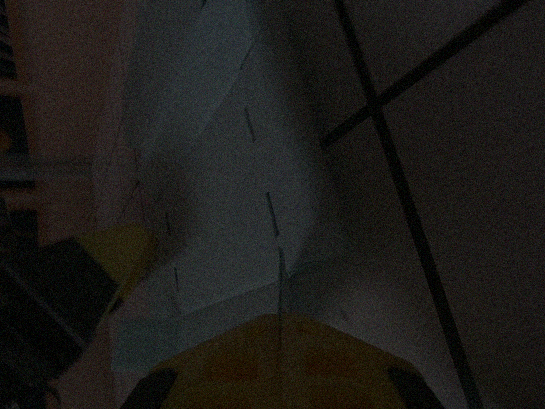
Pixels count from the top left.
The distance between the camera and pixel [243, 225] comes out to 0.168 metres.
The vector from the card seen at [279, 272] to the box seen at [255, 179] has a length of 0.044 metres.
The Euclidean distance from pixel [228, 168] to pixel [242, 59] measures 0.054 metres.
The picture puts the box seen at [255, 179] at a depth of 0.154 metres.
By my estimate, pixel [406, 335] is 0.095 metres from the camera.
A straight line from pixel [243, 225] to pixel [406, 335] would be 0.094 metres long.
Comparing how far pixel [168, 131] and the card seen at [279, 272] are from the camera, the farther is pixel [168, 131].
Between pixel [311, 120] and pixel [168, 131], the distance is 0.168 metres.
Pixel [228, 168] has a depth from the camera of 0.179 metres.
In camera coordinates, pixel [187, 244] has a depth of 0.238 metres.
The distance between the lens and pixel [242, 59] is 0.155 metres.
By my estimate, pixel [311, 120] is 0.124 metres from the camera.
